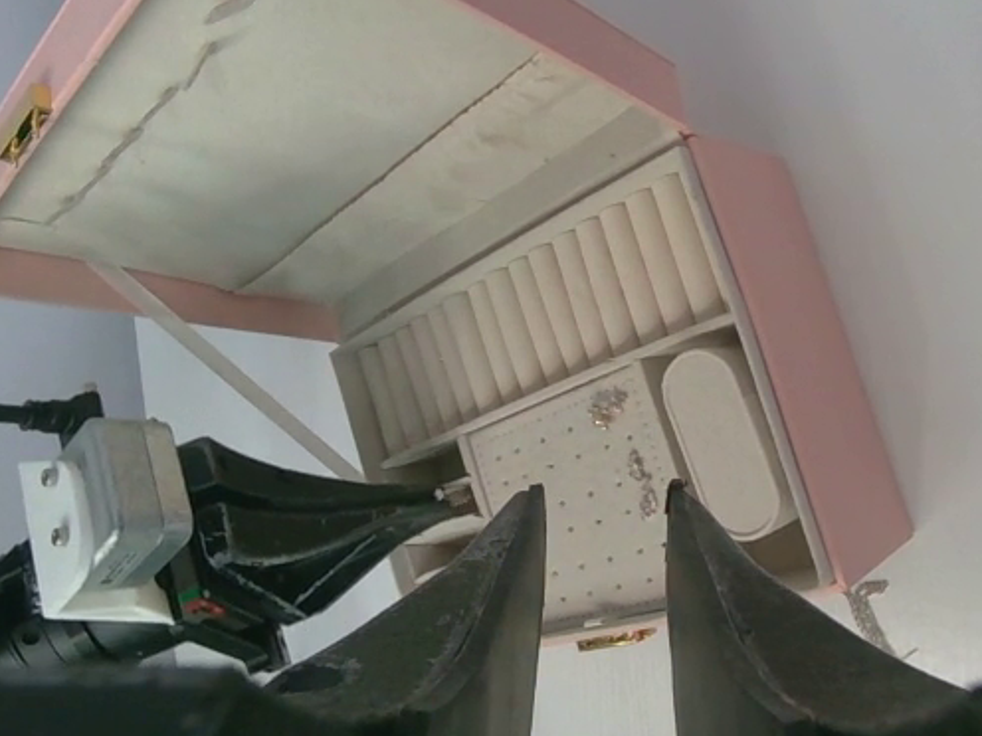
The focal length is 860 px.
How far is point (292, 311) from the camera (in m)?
0.42
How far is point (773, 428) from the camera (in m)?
0.29
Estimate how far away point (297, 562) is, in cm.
34.2
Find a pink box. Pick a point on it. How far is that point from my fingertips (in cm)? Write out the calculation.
Where the fingertips would meet: at (604, 505), depth ≈ 14.9 cm
Pink box: at (357, 139), depth ≈ 30.4 cm
Forward = object depth - fingertip depth = 30.4 - 14.9 = 15.5 cm
Right of the fingertips ≈ -9.0 cm
Down from the fingertips ≈ -11.3 cm
Total distance = sqrt(forward^2 + right^2 + down^2) = sqrt(15.5^2 + (-9.0)^2 + (-11.3)^2) = 21.2 cm
